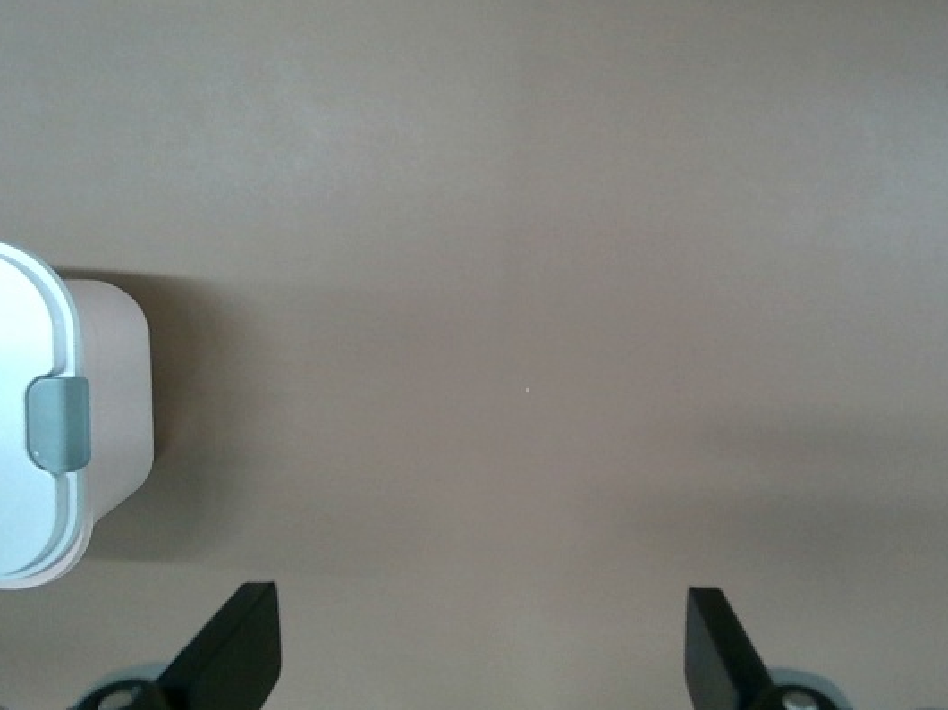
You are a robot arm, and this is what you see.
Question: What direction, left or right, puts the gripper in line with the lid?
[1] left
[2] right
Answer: [1]

